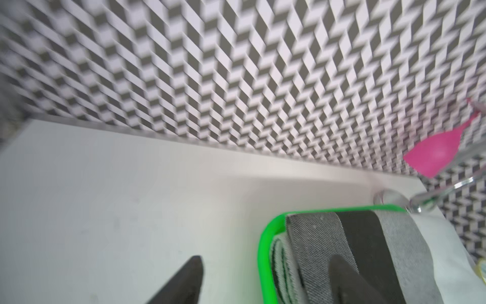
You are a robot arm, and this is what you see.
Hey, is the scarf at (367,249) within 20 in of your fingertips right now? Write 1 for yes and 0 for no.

1

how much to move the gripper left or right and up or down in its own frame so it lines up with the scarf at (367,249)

right by 6.9 in / down by 5.6 in

